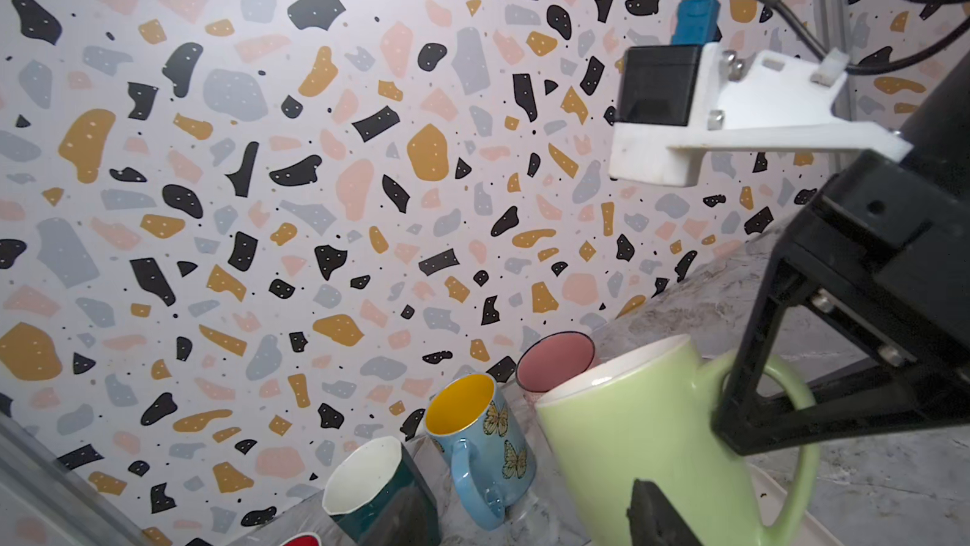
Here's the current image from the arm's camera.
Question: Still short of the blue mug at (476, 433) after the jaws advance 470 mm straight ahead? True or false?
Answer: False

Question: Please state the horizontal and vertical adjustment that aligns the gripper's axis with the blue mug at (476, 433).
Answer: 46 mm left, 218 mm down

